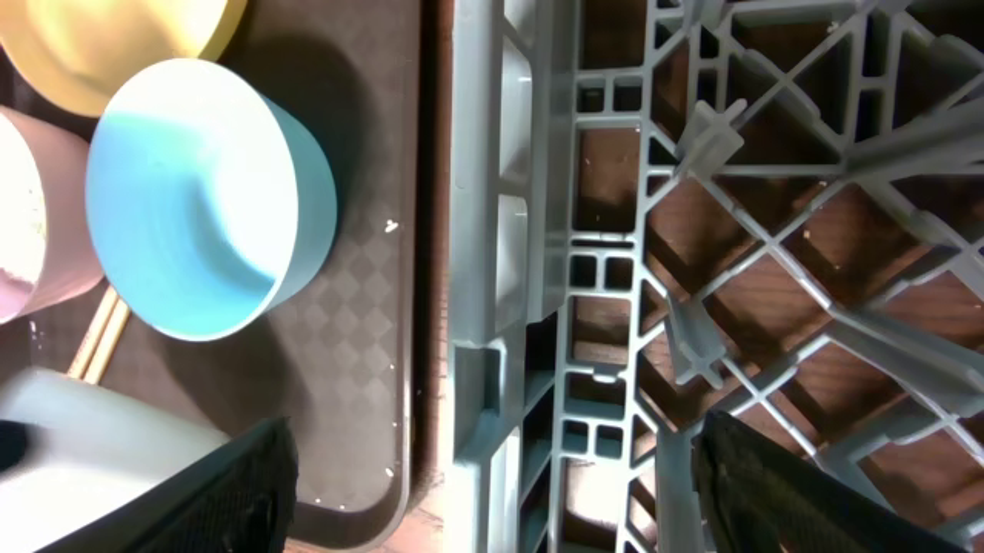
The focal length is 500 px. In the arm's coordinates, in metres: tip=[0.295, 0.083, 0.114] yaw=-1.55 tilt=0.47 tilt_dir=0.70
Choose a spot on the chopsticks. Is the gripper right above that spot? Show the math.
Chopsticks: at (96, 338)
Where the gripper would land: (575, 341)
Offset right in the picture: about -0.295 m
Offset up in the picture: about -0.019 m
Picture right, in the arm's axes = (cos(yaw), sin(yaw)) = (cos(-1.55), sin(-1.55)) = (0.021, -1.000)
Picture up, in the arm's axes = (-sin(yaw), cos(yaw)) = (1.000, 0.021)
Move = offset right * picture right + offset up * picture up = -0.295 * (0.021, -1.000) + (-0.019) * (1.000, 0.021) = (-0.025, 0.295) m
New position = tip + move = (0.295, 0.083) + (-0.025, 0.295) = (0.270, 0.378) m
Length of the move = sqrt((-0.025)^2 + 0.295^2) = 0.296 m
Lined up (within 0.02 m)? 0.296 >= 0.02, so no
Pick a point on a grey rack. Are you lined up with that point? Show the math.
Grey rack: at (521, 231)
Where the gripper would land: (575, 341)
Offset right in the picture: about -0.009 m
Offset up in the picture: about 0.044 m
Picture right, in the arm's axes = (cos(yaw), sin(yaw)) = (cos(-1.55), sin(-1.55)) = (0.021, -1.000)
Picture up, in the arm's axes = (-sin(yaw), cos(yaw)) = (1.000, 0.021)
Move = offset right * picture right + offset up * picture up = -0.009 * (0.021, -1.000) + 0.044 * (1.000, 0.021) = (0.044, 0.010) m
New position = tip + move = (0.295, 0.083) + (0.044, 0.010) = (0.339, 0.093) m
Length of the move = sqrt(0.044^2 + 0.010^2) = 0.045 m
Lined up (within 0.02 m)? 0.045 >= 0.02, so no
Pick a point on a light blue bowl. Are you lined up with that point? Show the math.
Light blue bowl: at (199, 198)
Where the gripper would land: (575, 341)
Offset right in the picture: about -0.202 m
Offset up in the picture: about 0.064 m
Picture right, in the arm's axes = (cos(yaw), sin(yaw)) = (cos(-1.55), sin(-1.55)) = (0.021, -1.000)
Picture up, in the arm's axes = (-sin(yaw), cos(yaw)) = (1.000, 0.021)
Move = offset right * picture right + offset up * picture up = -0.202 * (0.021, -1.000) + 0.064 * (1.000, 0.021) = (0.060, 0.203) m
New position = tip + move = (0.295, 0.083) + (0.060, 0.203) = (0.355, 0.286) m
Length of the move = sqrt(0.060^2 + 0.203^2) = 0.212 m
Lined up (within 0.02 m)? 0.212 >= 0.02, so no
